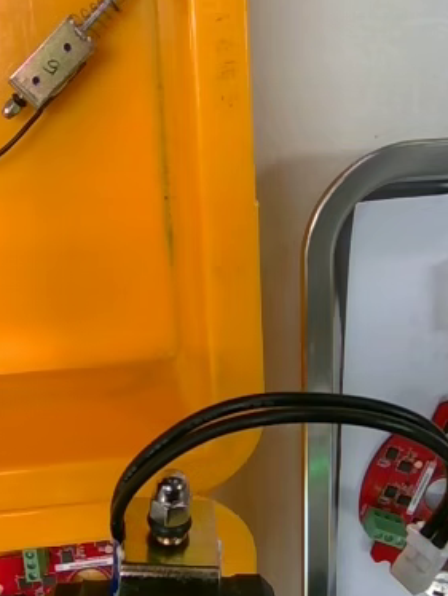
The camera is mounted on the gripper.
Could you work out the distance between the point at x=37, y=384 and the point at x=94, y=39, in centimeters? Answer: Roughly 13.3 centimeters in a straight line.
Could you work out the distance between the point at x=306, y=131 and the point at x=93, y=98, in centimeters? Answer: Roughly 8.1 centimeters in a straight line.
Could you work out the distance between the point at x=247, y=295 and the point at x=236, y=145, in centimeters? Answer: Roughly 4.4 centimeters in a straight line.
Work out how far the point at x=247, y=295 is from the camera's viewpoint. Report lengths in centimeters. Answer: I'd say 18.8 centimeters.
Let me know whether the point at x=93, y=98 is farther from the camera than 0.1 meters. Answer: yep
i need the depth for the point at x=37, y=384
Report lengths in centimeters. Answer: 24.7 centimeters, roughly.
